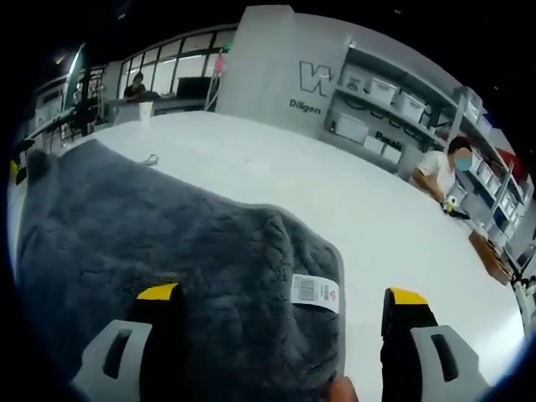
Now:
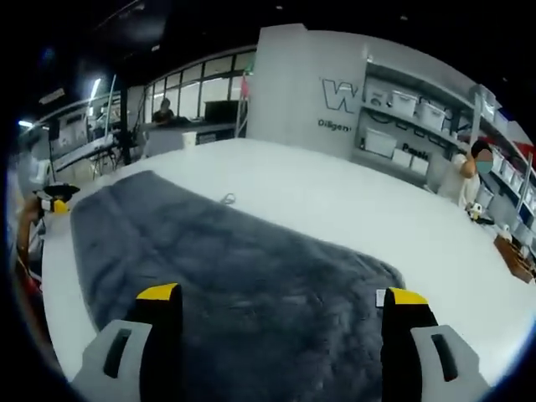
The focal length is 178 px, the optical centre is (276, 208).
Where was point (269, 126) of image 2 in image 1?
[239, 104]
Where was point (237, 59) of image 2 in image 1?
[217, 37]
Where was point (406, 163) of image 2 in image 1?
[378, 151]
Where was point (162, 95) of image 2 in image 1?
[138, 70]
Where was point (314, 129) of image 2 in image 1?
[285, 109]
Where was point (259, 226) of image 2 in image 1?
[167, 187]
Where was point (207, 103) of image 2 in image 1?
[180, 79]
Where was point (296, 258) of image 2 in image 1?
[191, 224]
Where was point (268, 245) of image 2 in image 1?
[166, 207]
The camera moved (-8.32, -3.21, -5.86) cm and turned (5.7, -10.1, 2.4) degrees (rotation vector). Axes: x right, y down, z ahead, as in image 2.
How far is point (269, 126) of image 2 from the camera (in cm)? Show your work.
Match in image 1: (239, 104)
Lens distortion: too large to triangulate
Estimated depth: about 270.8 cm
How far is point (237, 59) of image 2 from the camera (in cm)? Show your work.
Match in image 1: (217, 37)
Lens distortion: too large to triangulate
Estimated depth: about 283.1 cm
